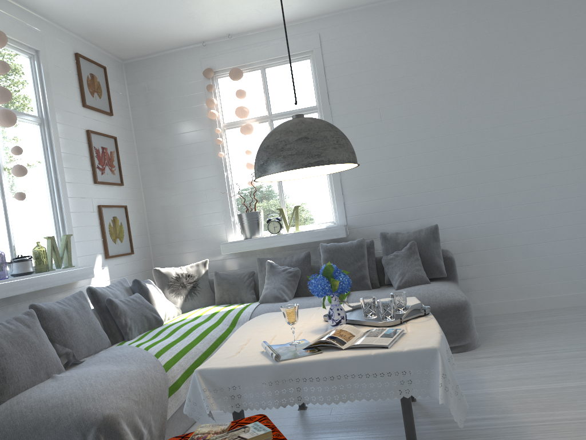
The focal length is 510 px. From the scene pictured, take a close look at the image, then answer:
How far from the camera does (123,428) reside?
9.07 ft

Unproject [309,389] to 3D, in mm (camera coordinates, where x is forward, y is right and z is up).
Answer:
(2217, 71, -699)

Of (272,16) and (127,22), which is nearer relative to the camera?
(127,22)

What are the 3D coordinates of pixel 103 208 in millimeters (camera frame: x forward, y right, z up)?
(5509, -2053, 221)

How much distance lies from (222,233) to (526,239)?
3.51 m

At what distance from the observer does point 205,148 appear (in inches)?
247

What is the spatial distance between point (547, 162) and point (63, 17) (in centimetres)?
526

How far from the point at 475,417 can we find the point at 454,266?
246cm

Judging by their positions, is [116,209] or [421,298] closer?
[421,298]

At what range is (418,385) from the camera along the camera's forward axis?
2152 millimetres

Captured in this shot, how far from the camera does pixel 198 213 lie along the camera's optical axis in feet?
20.8

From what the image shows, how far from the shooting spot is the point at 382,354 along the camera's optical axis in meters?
2.17

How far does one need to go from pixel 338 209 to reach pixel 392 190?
663 mm

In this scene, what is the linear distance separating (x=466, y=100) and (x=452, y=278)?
200cm

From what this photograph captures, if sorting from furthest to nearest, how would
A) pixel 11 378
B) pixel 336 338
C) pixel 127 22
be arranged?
pixel 127 22
pixel 11 378
pixel 336 338

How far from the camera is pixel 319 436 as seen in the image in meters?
3.13

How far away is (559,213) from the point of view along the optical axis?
552 cm

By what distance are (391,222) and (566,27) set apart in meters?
2.77

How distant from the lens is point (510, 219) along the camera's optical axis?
5619mm

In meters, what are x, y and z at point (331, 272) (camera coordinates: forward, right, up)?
(2.78, 0.21, -0.24)

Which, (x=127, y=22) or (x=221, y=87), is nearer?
(x=127, y=22)

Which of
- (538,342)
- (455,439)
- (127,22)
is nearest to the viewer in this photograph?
(455,439)

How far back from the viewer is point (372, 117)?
5867 mm
